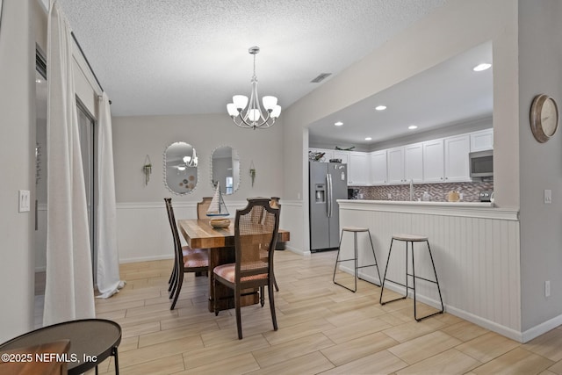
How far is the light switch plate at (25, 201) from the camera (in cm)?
156.6
